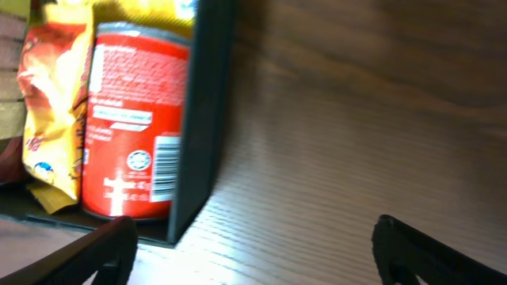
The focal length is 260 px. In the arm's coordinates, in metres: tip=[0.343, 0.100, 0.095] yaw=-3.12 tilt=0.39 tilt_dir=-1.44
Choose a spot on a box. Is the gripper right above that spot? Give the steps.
Box: at (161, 233)
Spot straight below the gripper: (257, 180)
Gap right in the picture ≈ -0.048 m
Gap up in the picture ≈ -0.014 m
Picture right, in the arm's axes = (cos(yaw), sin(yaw)) = (cos(-3.12), sin(-3.12)) = (-1.000, -0.022)
Picture up, in the arm's axes = (-sin(yaw), cos(yaw)) = (0.022, -1.000)
Move = gap right × picture right + gap up × picture up = -0.048 × (-1.000, -0.022) + (-0.014) × (0.022, -1.000) = (0.048, 0.015) m
New position = tip + move = (0.343, 0.100) + (0.048, 0.015) = (0.391, 0.115) m
Length of the move = √(0.048² + 0.015²) = 0.050 m
Lined up (within 0.02 m)? 0.050 ≥ 0.02, so no
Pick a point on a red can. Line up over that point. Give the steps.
Red can: at (138, 76)
Spot straight below the gripper: (257, 180)
Gap right in the picture ≈ -0.060 m
Gap up in the picture ≈ 0.066 m
Picture right, in the arm's axes = (cos(yaw), sin(yaw)) = (cos(-3.12), sin(-3.12)) = (-1.000, -0.022)
Picture up, in the arm's axes = (-sin(yaw), cos(yaw)) = (0.022, -1.000)
Move = gap right × picture right + gap up × picture up = -0.060 × (-1.000, -0.022) + 0.066 × (0.022, -1.000) = (0.061, -0.065) m
New position = tip + move = (0.343, 0.100) + (0.061, -0.065) = (0.404, 0.035) m
Length of the move = √(0.061² + (-0.065)²) = 0.089 m
Lined up before moving (within 0.02 m)? 0.089 ≥ 0.02, so no
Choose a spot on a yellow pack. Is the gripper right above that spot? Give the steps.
Yellow pack: at (53, 74)
Spot straight below the gripper: (257, 180)
Gap right in the picture ≈ -0.108 m
Gap up in the picture ≈ 0.069 m
Picture right, in the arm's axes = (cos(yaw), sin(yaw)) = (cos(-3.12), sin(-3.12)) = (-1.000, -0.022)
Picture up, in the arm's axes = (-sin(yaw), cos(yaw)) = (0.022, -1.000)
Move = gap right × picture right + gap up × picture up = -0.108 × (-1.000, -0.022) + 0.069 × (0.022, -1.000) = (0.110, -0.067) m
New position = tip + move = (0.343, 0.100) + (0.110, -0.067) = (0.453, 0.033) m
Length of the move = √(0.110² + (-0.067)²) = 0.129 m
Lined up (within 0.02 m)? 0.129 ≥ 0.02, so no
